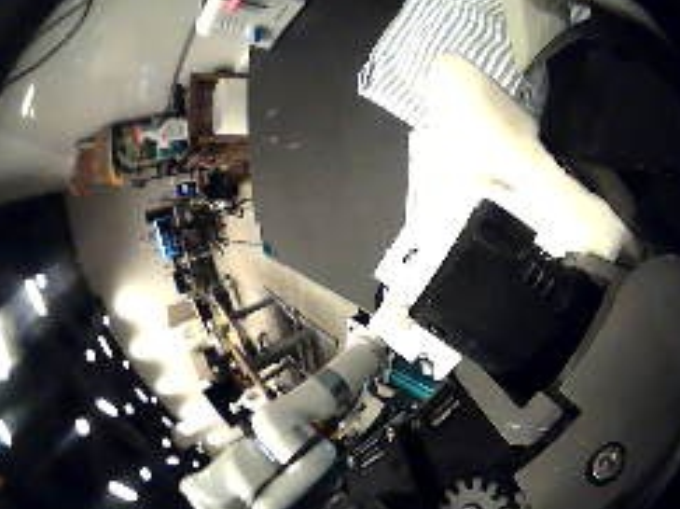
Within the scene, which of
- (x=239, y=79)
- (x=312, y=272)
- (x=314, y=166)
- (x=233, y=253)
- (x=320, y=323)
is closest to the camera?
(x=314, y=166)

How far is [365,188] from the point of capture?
0.308 metres

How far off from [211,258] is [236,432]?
5.795m

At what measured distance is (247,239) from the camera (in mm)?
2914

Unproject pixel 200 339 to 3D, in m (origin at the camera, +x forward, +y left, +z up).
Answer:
(4.785, 3.751, -2.254)

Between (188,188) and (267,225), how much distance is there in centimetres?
419.2

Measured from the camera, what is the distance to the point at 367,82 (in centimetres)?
22.1

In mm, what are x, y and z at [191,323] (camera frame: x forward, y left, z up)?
(4669, 3866, -1758)

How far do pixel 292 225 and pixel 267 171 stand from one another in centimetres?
15.9

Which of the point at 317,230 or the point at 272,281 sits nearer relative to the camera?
the point at 317,230

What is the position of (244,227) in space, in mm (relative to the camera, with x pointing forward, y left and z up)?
(2876, 1360, 382)

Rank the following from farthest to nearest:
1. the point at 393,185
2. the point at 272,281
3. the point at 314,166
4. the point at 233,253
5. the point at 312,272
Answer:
the point at 233,253 > the point at 272,281 > the point at 312,272 > the point at 314,166 > the point at 393,185

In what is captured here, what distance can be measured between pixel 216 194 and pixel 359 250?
3.161 metres

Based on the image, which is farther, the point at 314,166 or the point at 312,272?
the point at 312,272

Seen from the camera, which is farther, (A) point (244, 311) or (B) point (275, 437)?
(A) point (244, 311)

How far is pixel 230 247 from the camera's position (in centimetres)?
354.1

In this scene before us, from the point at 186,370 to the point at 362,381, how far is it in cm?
656.4

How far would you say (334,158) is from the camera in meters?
0.332

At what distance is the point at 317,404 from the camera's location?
35.8cm

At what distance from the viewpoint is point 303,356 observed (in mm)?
2648

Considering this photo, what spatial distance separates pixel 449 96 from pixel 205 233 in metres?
4.799

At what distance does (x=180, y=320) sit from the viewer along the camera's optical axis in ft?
13.523

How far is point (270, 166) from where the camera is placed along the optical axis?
0.481 metres
